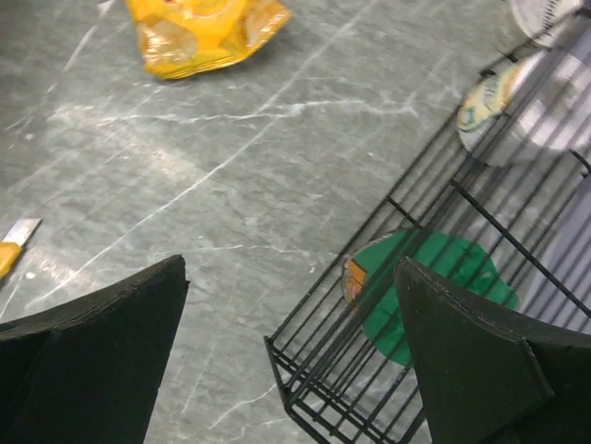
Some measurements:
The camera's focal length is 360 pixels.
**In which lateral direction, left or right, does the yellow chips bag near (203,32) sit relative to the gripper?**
Left!

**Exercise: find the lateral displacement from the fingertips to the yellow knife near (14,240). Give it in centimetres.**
Roughly 28.6 cm left.

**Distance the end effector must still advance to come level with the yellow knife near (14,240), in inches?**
Approx. 5.2 in.

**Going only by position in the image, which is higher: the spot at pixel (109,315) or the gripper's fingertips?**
In the image, the gripper's fingertips appear higher than the spot at pixel (109,315).

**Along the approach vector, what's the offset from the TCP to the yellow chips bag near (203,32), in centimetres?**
Still 31.7 cm.

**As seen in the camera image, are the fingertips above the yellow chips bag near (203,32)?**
No.

